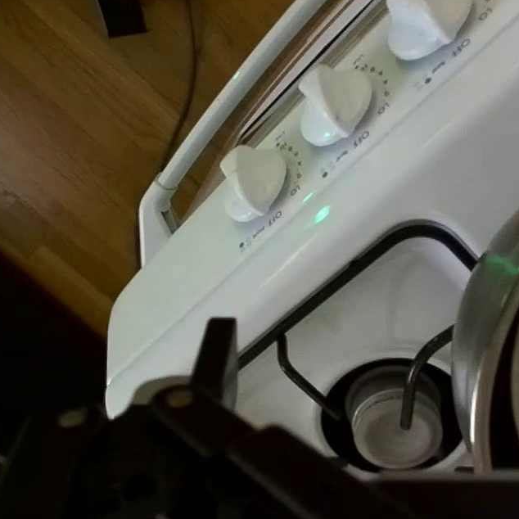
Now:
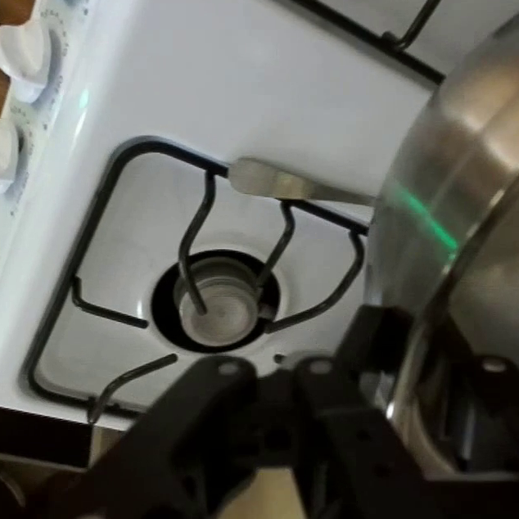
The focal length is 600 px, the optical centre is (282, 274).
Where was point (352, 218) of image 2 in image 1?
out of view
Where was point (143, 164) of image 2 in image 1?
[412, 247]
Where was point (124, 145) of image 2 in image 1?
[408, 222]
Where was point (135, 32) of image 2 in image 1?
[489, 117]
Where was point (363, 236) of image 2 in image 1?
out of view
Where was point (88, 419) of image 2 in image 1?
hidden
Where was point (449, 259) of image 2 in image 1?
moved
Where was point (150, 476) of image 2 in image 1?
on the gripper
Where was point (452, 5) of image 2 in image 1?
out of view
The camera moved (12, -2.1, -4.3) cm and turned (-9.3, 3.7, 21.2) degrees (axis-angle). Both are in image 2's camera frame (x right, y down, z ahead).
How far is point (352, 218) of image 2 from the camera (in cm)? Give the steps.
Match in image 1: out of view, so can't triangulate
Estimated depth ~ 42.2 cm
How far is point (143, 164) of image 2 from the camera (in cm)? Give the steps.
Match in image 1: (412, 247)
Lens distortion: small
With the camera's turn undone = (412, 247) rotated by (9.3, -3.7, -21.2) degrees = (339, 112)
Disparity in x = 339 - 143 = 196 px
Pixels from centre = 339 - 282 = 57 px
Depth = (focal length * move right - pixels from centre * move ahead) / disparity = (600 * 12 - 57 * (-4.3)) / 196 = (7200 - (-245.1)) / 196 = 7445.1 / 196 = 38.0 cm
